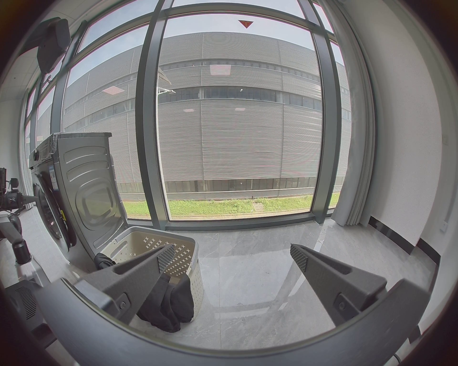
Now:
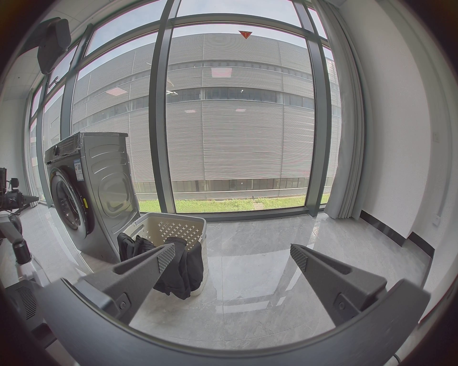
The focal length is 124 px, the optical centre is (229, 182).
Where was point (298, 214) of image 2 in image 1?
[304, 221]
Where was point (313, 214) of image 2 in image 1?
[320, 221]
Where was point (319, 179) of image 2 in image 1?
[327, 182]
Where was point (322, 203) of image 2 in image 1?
[330, 208]
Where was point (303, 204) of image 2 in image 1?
[307, 207]
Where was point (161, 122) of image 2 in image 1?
[150, 119]
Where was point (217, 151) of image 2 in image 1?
[214, 151]
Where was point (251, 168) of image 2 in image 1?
[253, 171]
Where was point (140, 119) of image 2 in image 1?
[128, 117]
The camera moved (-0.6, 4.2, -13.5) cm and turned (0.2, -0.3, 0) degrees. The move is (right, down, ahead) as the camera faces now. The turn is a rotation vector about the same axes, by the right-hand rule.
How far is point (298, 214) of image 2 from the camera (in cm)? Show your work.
Same point in image 1: (304, 221)
Lens distortion: too large to triangulate
Estimated depth ≈ 121.0 cm
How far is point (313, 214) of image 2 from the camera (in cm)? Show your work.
Same point in image 1: (320, 221)
Lens distortion: too large to triangulate
Estimated depth ≈ 113.7 cm
